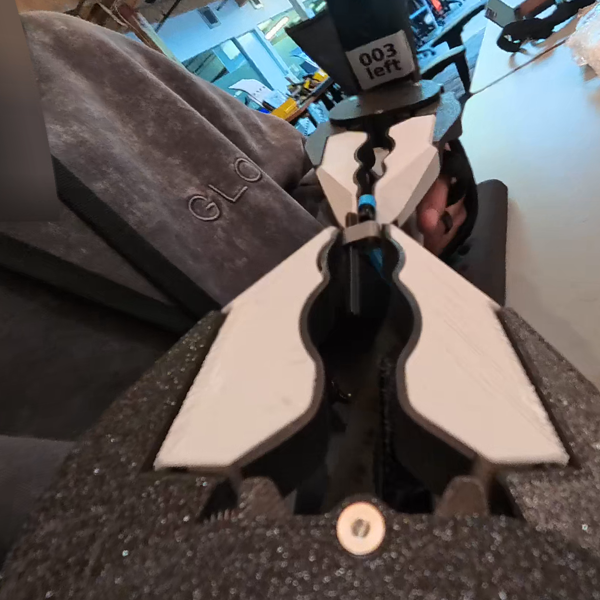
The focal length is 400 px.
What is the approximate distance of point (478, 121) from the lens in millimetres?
523

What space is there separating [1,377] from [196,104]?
0.265 metres

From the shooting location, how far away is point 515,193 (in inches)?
13.37

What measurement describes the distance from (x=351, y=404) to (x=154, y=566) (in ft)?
0.792

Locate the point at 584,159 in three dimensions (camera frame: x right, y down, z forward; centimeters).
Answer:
(24.8, -12.2, 30.3)

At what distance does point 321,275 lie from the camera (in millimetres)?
106

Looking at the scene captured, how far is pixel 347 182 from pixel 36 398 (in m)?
0.172

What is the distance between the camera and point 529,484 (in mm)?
57

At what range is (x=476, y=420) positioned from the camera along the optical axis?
0.067m

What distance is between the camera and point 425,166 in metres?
0.175

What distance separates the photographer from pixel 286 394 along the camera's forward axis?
7.7 cm

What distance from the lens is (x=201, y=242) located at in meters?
0.281

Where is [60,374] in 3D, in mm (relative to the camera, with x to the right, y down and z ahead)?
(-110, 34, 218)

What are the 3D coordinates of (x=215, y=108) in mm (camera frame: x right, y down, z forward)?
(-72, -175, 371)

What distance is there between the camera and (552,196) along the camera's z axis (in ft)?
0.984
